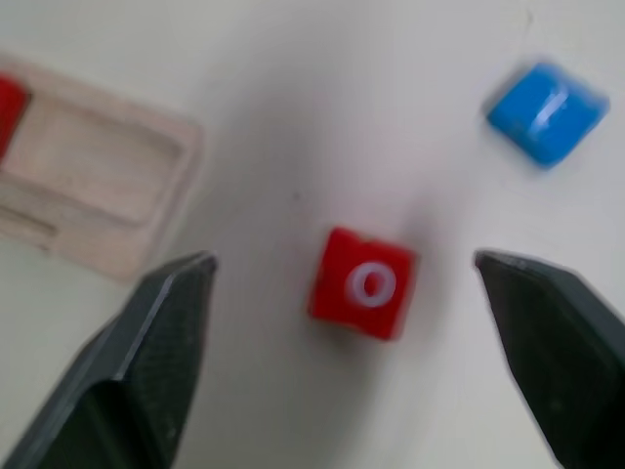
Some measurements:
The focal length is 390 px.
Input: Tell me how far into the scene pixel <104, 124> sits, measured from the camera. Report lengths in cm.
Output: 14.1cm
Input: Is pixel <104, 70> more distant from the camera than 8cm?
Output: yes
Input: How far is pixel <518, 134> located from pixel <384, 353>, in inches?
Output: 3.7in
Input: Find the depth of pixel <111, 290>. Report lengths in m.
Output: 0.129m
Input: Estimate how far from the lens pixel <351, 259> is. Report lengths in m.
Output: 0.130m
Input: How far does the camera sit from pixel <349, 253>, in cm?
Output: 13.0cm
